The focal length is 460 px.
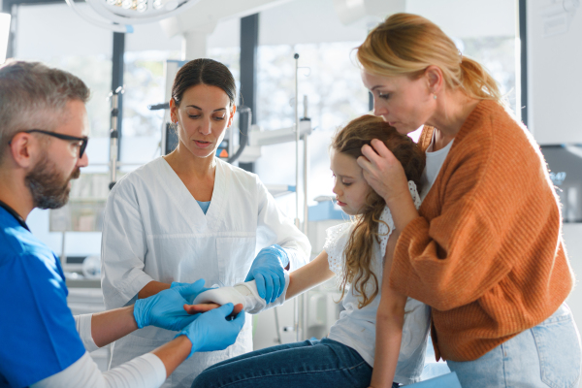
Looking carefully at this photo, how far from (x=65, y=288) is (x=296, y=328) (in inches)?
71.6

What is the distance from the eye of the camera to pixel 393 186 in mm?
1027

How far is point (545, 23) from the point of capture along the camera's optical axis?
2584mm

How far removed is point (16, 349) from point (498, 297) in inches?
34.7

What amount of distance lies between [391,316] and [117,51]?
12.4ft

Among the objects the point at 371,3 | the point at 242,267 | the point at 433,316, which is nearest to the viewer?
the point at 433,316

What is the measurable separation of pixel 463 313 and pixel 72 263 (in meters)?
3.71

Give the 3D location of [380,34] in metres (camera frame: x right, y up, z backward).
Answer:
(0.20, 0.36, -1.01)

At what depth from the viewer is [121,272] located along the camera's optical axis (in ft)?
4.38

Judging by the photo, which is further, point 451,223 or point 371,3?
point 371,3

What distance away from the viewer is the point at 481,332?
922 mm

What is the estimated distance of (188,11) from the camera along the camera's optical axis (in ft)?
7.51

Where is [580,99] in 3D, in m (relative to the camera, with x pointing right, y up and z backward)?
(1.59, 0.52, -2.50)

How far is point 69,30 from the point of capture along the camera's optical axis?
163 inches

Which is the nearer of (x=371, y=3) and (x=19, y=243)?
(x=19, y=243)

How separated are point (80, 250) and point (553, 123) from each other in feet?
12.0

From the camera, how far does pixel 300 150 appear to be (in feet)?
12.0

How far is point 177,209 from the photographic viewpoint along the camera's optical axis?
56.1 inches

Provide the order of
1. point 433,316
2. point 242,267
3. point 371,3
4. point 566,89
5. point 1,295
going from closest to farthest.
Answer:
point 1,295 < point 433,316 < point 242,267 < point 371,3 < point 566,89

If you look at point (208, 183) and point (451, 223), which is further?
point (208, 183)

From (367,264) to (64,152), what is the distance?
73 centimetres

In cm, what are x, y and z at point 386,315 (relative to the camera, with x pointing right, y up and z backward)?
(22, -28, -103)

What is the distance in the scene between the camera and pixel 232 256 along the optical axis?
146 cm
